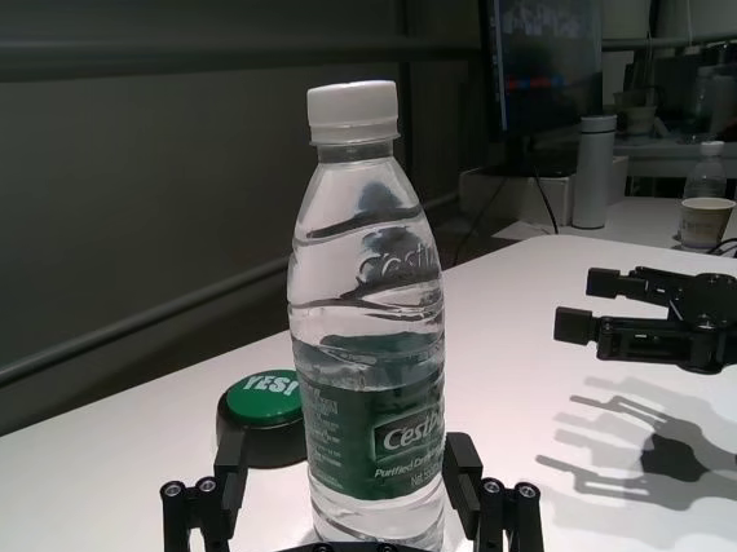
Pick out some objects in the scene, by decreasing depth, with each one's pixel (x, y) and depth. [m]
clear plastic water bottle: [697, 123], 1.196 m
black computer monitor: [543, 66], 1.019 m
white thermos bottle: [596, 146], 0.970 m
clear plastic water bottle: [707, 179], 0.854 m
paper cup: [704, 221], 0.819 m
green button: [264, 398], 0.352 m
clear plastic water bottle: [366, 297], 0.188 m

